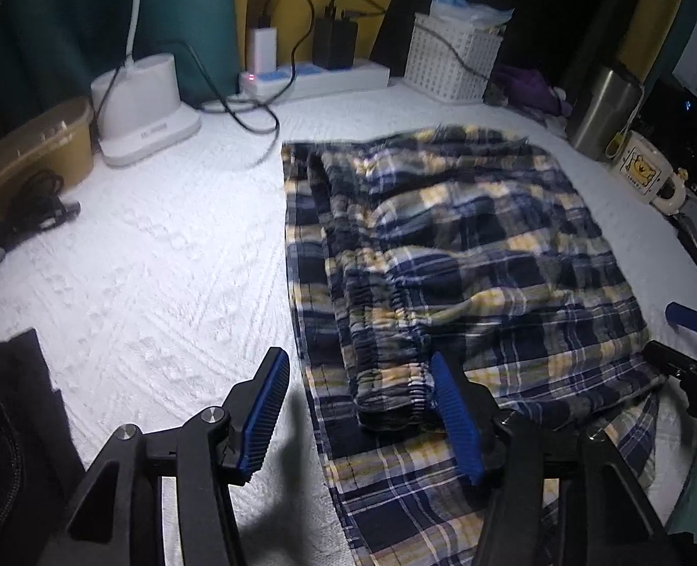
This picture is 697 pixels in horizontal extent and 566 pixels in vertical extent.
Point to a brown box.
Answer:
[32, 154]

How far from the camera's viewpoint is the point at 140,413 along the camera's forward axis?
0.112 meters

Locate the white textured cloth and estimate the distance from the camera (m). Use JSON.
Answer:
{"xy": [159, 266], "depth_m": 0.160}

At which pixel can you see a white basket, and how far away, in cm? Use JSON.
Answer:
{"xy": [449, 59], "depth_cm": 30.6}

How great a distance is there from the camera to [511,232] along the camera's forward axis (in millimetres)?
163

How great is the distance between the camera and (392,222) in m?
0.148

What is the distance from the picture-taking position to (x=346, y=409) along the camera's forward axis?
0.406 ft

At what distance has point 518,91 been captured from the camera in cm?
38.7

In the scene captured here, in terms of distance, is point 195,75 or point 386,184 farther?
point 195,75

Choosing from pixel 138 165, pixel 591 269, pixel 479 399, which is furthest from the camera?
pixel 138 165

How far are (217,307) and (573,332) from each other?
19.5 cm

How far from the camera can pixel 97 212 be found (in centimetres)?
17.6

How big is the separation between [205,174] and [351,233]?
0.147 m

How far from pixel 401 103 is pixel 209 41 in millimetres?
237

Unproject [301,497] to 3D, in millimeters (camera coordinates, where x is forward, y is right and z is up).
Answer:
(104, -20, -87)

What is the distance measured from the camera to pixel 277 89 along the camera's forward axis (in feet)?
0.940

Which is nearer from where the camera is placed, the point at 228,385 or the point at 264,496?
the point at 264,496

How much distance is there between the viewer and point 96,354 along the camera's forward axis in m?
0.122

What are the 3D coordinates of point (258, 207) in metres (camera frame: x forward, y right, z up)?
(0.198, -0.060, 0.050)

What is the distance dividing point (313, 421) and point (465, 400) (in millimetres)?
67
